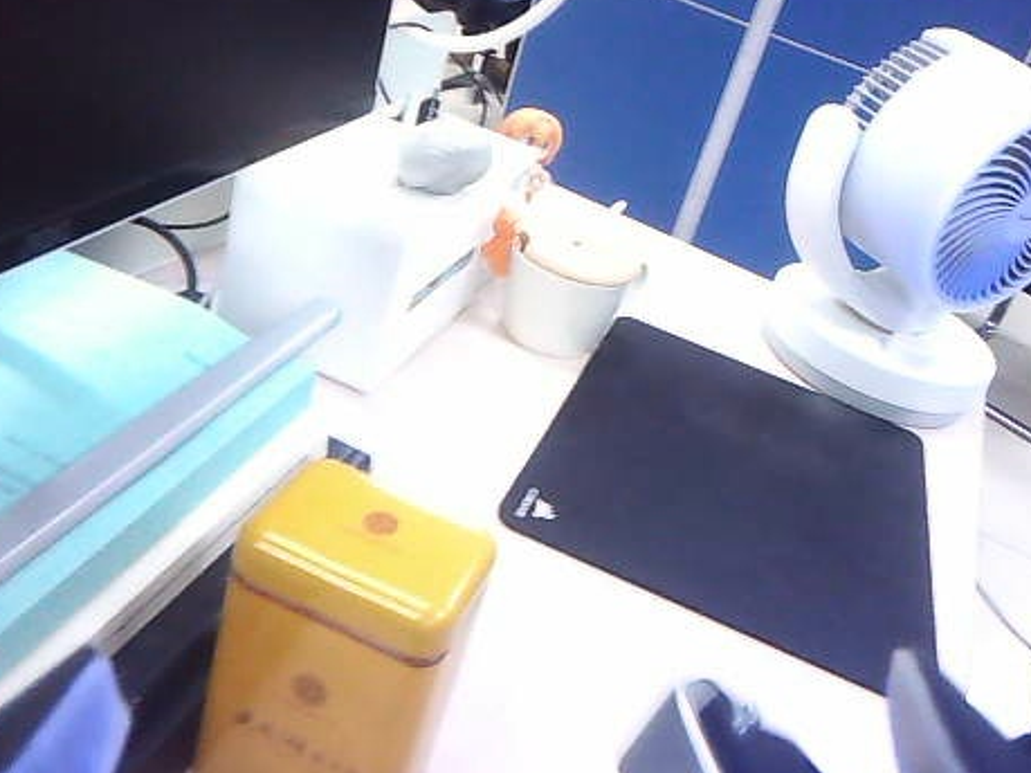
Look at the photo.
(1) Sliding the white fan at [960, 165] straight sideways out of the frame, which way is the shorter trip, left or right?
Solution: Right
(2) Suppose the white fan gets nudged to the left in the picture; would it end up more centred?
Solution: Yes
